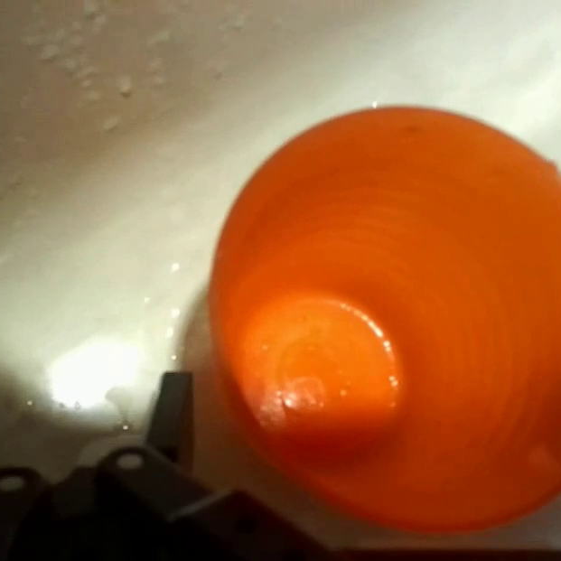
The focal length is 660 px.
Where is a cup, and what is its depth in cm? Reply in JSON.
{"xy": [438, 270], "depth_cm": 16.3}
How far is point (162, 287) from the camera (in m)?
0.192
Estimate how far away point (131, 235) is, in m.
0.194
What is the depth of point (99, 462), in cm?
11.6
